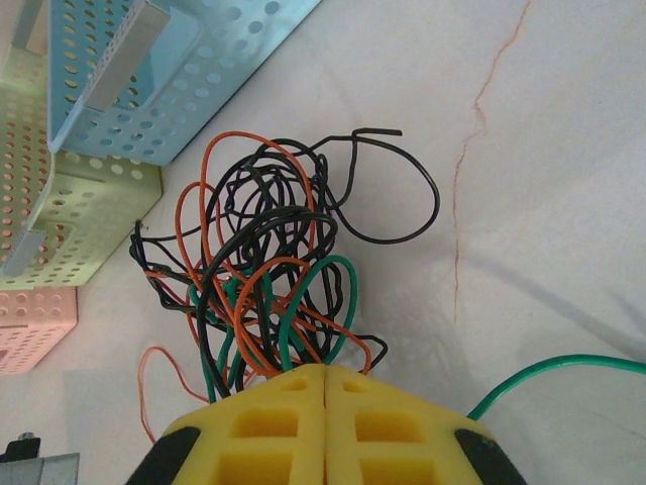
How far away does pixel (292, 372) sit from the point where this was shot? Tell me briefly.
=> Approximately 3 in.
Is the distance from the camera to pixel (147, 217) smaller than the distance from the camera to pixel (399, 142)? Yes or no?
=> No.
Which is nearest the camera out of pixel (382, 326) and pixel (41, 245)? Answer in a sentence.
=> It's pixel (382, 326).
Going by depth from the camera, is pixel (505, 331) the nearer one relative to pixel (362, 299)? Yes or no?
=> Yes.
